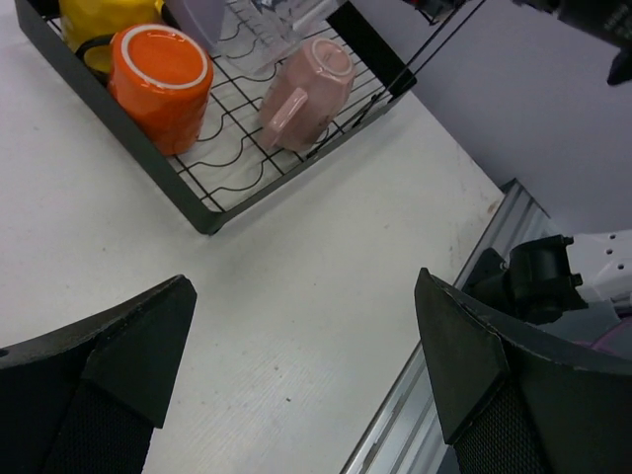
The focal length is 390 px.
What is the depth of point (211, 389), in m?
0.349
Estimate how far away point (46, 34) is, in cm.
34.5
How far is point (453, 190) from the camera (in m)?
0.629
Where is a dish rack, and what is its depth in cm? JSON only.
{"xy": [227, 173], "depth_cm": 43.6}
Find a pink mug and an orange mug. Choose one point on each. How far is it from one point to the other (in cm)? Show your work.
Pink mug: at (308, 93), depth ≈ 39.1 cm
Orange mug: at (159, 79), depth ≈ 31.9 cm
Difference in the image plane ≈ 12.3 cm
Depth difference = 39.1 − 31.9 = 7.2 cm
Total distance = √(difference in the image plane² + depth difference²) = √(12.3² + 7.2²) = 14.3 cm
